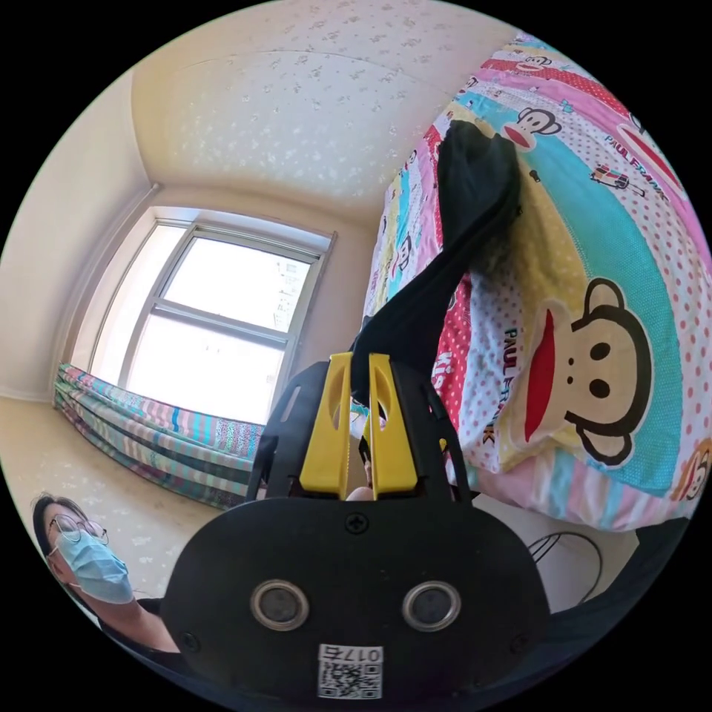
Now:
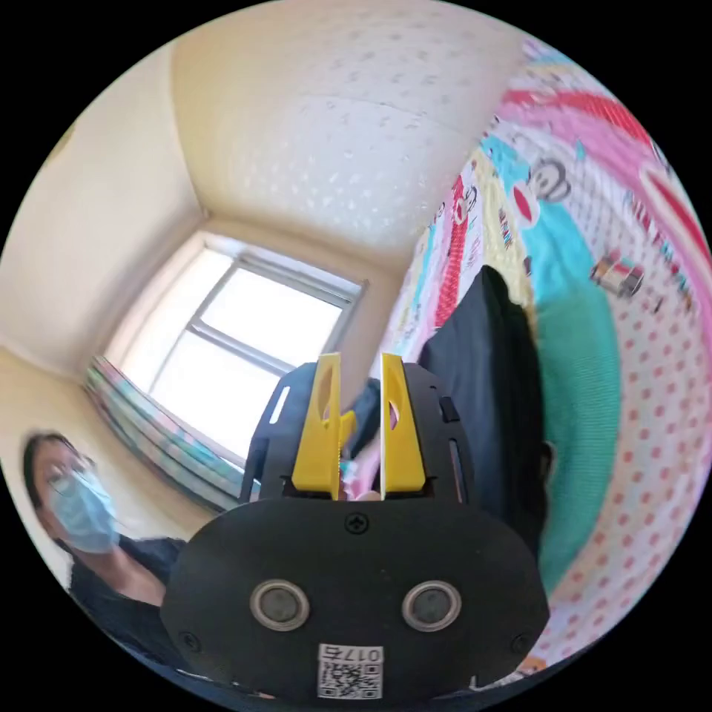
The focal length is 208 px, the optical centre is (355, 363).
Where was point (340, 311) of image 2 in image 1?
[308, 267]
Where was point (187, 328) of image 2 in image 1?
[151, 311]
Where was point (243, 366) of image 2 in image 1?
[215, 337]
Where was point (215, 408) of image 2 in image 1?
[192, 389]
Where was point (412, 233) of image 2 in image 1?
[381, 181]
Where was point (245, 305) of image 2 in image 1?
[208, 273]
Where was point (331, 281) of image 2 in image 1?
[298, 237]
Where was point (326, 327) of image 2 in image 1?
[297, 285]
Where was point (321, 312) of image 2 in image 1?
[289, 271]
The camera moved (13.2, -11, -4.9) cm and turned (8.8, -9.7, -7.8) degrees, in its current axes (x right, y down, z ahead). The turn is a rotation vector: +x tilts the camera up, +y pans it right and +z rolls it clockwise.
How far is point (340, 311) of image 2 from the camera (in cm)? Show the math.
Match in image 1: (308, 267)
Lens distortion: too large to triangulate
Depth by eye ≈ 175.8 cm
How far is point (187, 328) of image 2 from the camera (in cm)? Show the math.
Match in image 1: (151, 311)
Lens distortion: too large to triangulate
Depth by eye ≈ 143.1 cm
